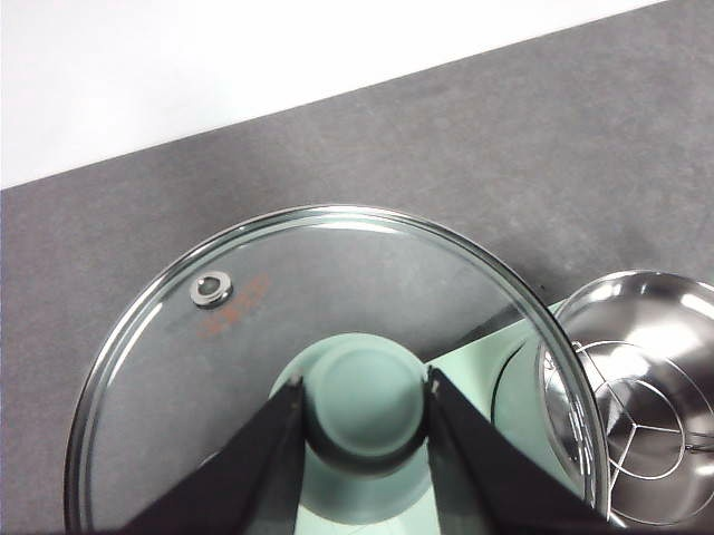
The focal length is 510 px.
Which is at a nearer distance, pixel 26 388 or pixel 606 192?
pixel 26 388

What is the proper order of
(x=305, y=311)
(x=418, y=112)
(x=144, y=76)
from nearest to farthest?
(x=305, y=311) < (x=144, y=76) < (x=418, y=112)

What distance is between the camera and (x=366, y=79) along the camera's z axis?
21.67 inches

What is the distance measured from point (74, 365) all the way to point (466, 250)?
34.2cm

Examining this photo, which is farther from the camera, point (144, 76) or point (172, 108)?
point (172, 108)

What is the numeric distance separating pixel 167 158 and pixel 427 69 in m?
0.298

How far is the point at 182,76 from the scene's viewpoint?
1.453 feet

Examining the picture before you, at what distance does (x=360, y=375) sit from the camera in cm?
10.9

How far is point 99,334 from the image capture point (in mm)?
403

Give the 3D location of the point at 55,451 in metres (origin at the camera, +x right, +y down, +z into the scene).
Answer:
(-0.219, 0.130, 0.360)

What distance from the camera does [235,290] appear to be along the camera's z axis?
6.96 inches

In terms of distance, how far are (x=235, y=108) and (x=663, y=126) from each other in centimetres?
45.7

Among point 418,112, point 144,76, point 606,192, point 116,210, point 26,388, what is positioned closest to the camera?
point 26,388

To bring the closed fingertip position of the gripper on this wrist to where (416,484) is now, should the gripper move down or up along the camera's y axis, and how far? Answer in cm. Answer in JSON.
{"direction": "down", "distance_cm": 2.0}

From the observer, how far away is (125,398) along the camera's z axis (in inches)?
6.15

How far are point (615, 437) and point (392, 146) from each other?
326mm

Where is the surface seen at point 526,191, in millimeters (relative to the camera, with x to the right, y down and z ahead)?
(159, -76, 502)

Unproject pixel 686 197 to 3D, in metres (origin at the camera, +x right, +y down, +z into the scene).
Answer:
(0.323, -0.071, 0.512)

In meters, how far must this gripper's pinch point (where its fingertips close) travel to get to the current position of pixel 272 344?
0.059

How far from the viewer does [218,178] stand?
1.588ft

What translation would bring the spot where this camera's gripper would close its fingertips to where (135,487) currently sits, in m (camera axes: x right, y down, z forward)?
(-0.067, 0.034, 0.023)

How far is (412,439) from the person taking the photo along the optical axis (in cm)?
10.5

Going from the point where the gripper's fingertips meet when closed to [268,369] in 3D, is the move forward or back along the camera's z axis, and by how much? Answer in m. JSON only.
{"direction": "forward", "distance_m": 0.047}

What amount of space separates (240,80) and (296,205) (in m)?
0.128

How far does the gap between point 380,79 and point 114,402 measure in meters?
0.484

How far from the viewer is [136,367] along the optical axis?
16.1 centimetres
